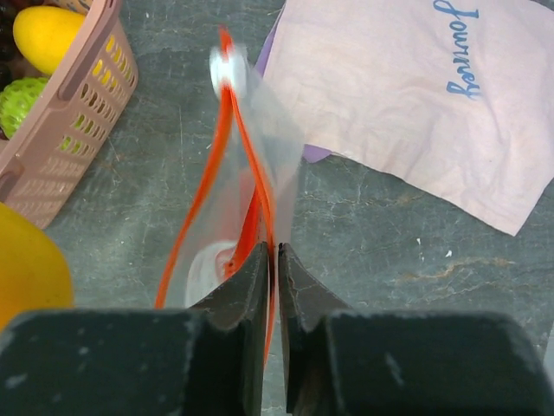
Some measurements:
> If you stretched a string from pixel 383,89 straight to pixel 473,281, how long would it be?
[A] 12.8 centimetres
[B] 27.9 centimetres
B
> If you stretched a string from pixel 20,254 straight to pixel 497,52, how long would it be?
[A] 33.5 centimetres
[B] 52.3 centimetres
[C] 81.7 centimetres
B
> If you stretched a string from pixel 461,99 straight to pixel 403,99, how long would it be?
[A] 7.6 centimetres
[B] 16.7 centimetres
A
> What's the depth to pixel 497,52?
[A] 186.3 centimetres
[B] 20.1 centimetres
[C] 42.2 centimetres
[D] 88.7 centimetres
C
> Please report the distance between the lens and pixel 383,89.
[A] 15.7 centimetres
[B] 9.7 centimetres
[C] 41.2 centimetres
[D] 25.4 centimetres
C
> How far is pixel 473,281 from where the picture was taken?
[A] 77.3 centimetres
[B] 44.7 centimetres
B
